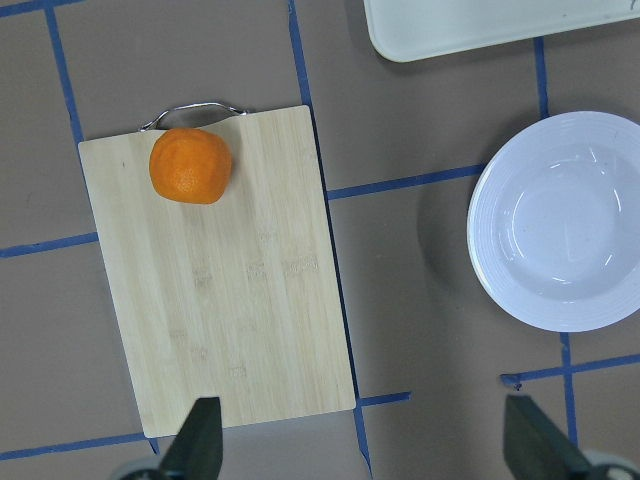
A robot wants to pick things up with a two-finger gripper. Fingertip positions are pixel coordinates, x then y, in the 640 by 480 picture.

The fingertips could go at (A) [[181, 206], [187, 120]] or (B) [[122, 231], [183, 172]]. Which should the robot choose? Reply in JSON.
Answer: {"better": "A", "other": "finger_hits_object"}

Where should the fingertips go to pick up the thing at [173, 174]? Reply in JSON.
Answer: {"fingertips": [[191, 116], [192, 213]]}

